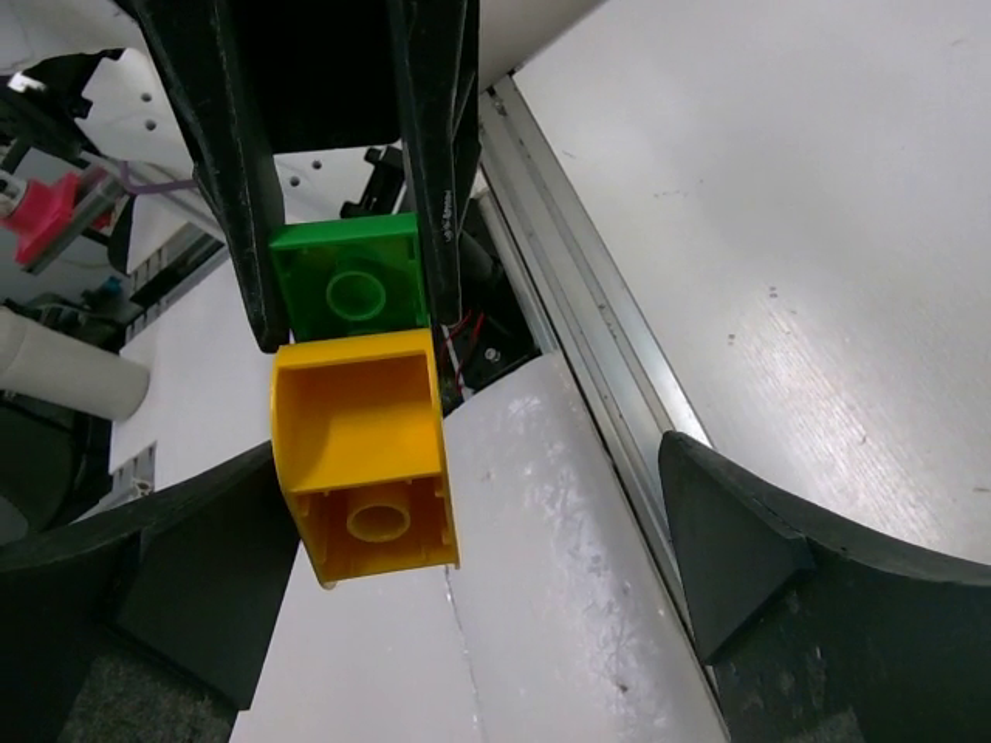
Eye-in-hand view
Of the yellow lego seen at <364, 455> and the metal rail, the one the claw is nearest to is the yellow lego.
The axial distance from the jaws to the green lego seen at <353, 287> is 18 mm.
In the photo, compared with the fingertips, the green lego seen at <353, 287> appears higher.
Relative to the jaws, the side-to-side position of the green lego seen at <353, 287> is 29 mm to the left.
